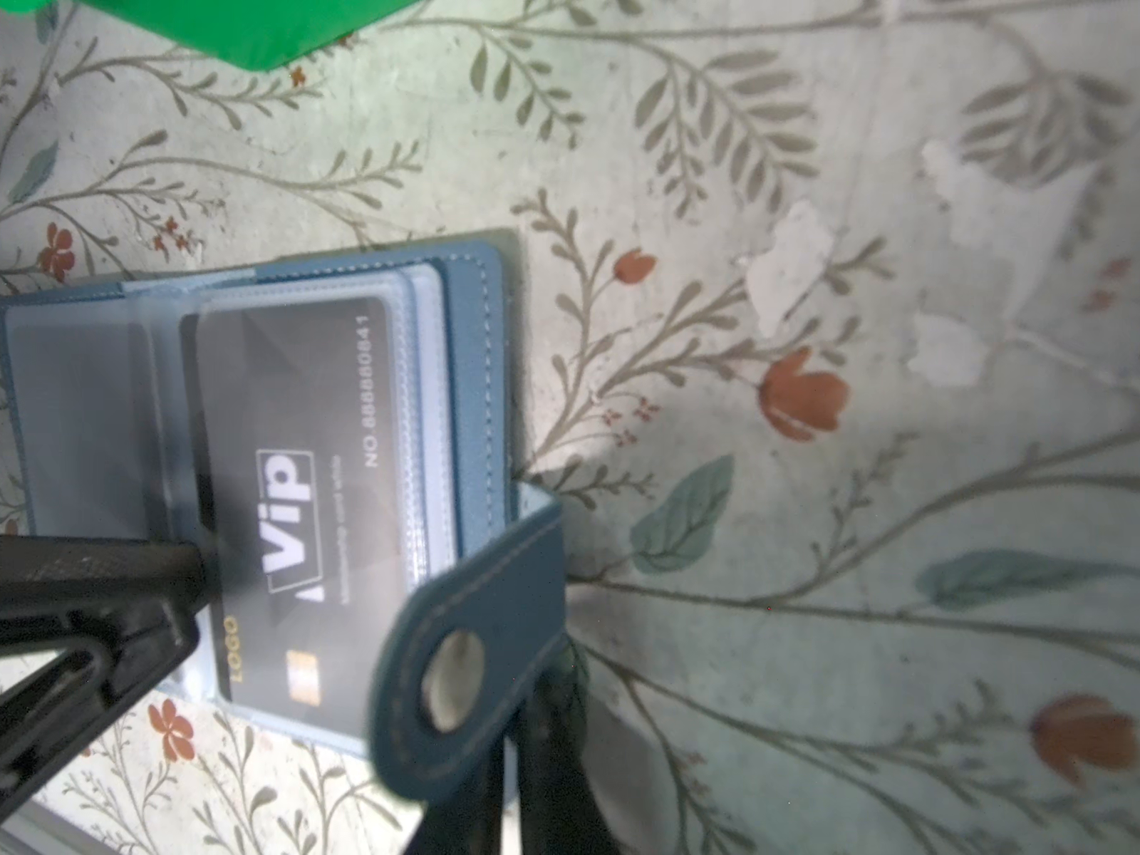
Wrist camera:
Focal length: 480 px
> Longest side of the dark credit card at column 288, row 369 — how long?
A) 9 cm
B) 15 cm
A
